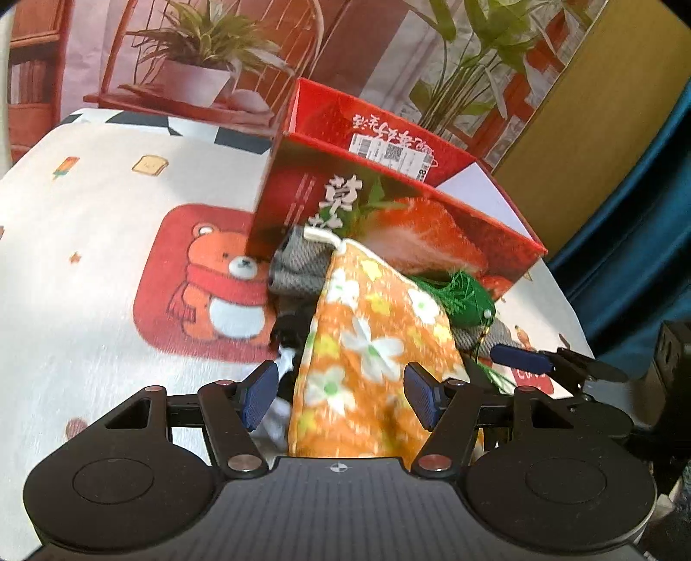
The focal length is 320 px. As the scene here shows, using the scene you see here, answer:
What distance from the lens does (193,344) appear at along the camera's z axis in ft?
0.696

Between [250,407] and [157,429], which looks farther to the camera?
[250,407]

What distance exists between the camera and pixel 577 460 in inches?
1.92

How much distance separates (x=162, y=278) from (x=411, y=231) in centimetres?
21.4

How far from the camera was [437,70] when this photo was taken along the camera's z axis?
1.662 feet

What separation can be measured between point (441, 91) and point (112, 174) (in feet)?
1.961

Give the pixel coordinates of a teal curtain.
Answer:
(639, 241)

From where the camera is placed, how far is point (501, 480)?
49 millimetres

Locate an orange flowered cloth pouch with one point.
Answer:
(367, 358)

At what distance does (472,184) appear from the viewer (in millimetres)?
426

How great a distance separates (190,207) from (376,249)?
0.191 metres

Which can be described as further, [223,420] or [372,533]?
[223,420]

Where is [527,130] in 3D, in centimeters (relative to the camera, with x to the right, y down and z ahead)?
(44.9, -38.0, 60.5)

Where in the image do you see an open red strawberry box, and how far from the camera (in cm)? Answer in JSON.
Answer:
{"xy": [389, 215], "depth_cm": 26.0}

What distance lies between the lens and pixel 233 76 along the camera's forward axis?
47.6cm

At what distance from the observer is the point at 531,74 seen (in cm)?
49.4

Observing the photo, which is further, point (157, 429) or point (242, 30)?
point (242, 30)

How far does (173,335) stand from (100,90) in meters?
0.599

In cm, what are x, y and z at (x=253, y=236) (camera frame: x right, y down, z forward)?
(-7.6, -4.6, 27.2)

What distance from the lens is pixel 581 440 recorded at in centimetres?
5.5
